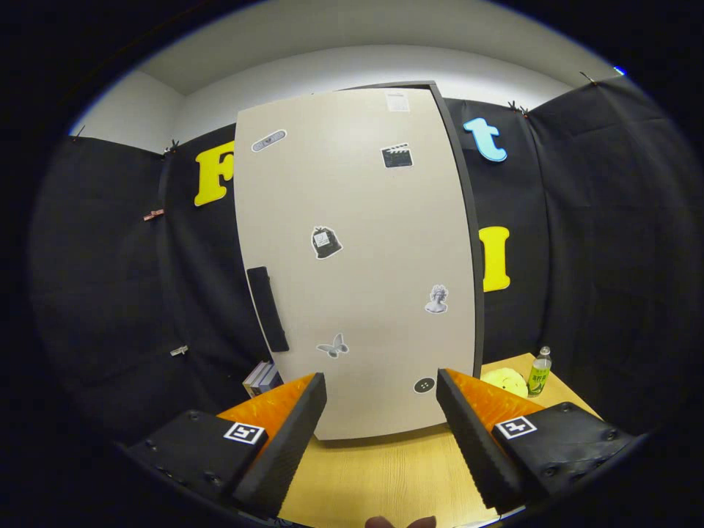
> Estimate the camera's range to the spot at (284, 252). A rough figure will do.
~341 millimetres
> The spot at (500, 358) vs the spot at (214, 349): is the first one farther from the camera?
yes
> What is the distance between the camera and the spot at (565, 343)? A rough figure will do.
~725 millimetres
> At what distance from the camera does the spot at (379, 370) appear? A rough figure will do.
~361 millimetres
